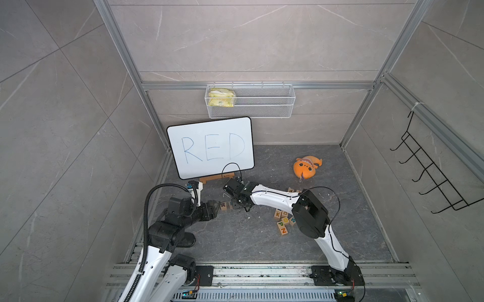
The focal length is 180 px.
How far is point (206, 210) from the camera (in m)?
0.636
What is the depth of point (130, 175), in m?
0.876
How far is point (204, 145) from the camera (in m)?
0.947
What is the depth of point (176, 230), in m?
0.502
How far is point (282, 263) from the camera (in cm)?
79.2
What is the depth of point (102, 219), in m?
0.724
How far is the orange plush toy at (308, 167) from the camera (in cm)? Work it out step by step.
Actual size ≈ 13.0 cm
Edges: (306, 156), (310, 178)
Apparent size = √((310 - 306)² + (178 - 156)²) = 22 px
Depth = focal length × actual size / apparent size = 180 × 13.0 / 22 = 106.4 cm
